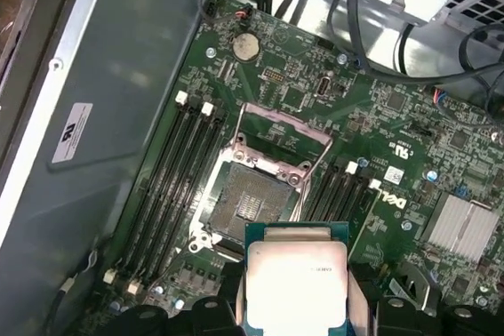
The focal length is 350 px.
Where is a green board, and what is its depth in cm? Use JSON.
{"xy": [389, 128], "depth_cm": 27.6}
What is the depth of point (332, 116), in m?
0.276
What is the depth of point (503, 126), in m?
0.270
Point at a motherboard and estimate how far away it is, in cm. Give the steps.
Location: (275, 131)
Edges: (143, 162), (502, 302)
Size in the image = sqrt((502 - 143)^2 + (302 - 162)^2) = 385 px
True size: about 31.2 cm
Distance from the camera = focal length * true size / size in the image = 350 * 31.2 / 385 = 28.4 cm
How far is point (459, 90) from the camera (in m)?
0.286
